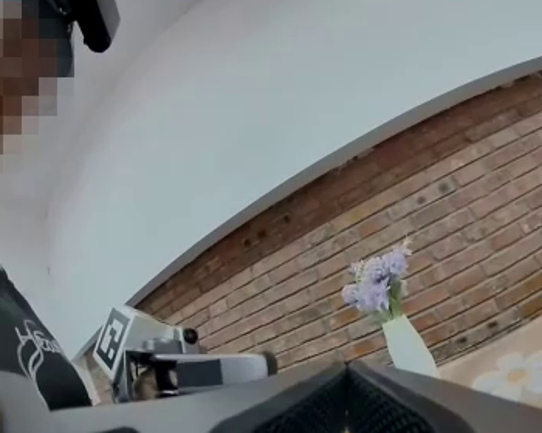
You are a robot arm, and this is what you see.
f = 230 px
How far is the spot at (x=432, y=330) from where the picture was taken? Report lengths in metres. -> 0.545 metres
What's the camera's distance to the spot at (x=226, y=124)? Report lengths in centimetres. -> 94.4 centimetres
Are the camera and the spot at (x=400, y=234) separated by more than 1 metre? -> No
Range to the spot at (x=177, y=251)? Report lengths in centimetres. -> 98.3 centimetres
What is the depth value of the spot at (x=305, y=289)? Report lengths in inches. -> 31.5 inches
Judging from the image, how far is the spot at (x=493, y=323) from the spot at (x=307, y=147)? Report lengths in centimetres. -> 81.9 centimetres
